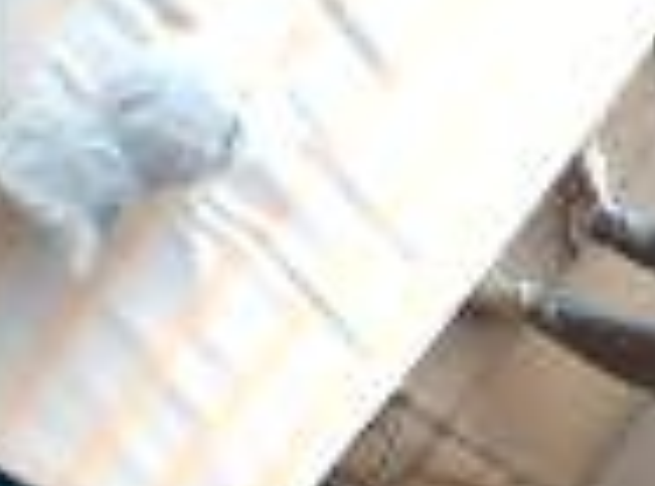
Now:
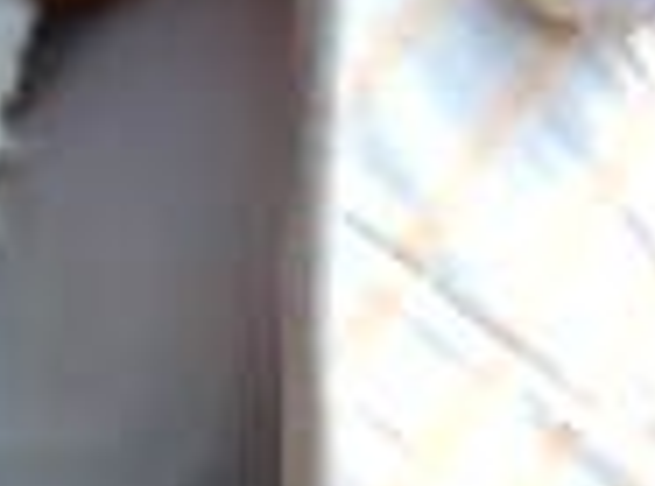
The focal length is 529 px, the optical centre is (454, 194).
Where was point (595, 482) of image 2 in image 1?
[250, 185]
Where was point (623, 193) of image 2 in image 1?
out of view
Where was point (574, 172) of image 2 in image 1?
out of view
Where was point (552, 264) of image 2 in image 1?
out of view
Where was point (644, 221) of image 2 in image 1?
out of view
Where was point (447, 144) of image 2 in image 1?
out of view
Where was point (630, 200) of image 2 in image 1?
out of view
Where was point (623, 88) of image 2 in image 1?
out of view
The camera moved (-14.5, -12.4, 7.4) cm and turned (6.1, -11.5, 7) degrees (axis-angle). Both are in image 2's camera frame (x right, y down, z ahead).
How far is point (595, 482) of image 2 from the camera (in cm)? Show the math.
Same point in image 1: (250, 185)
Lens distortion: too large to triangulate
Estimated depth ≈ 27.7 cm
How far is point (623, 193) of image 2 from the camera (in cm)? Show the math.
Same point in image 1: out of view, so can't triangulate
Estimated depth ≈ 27.9 cm
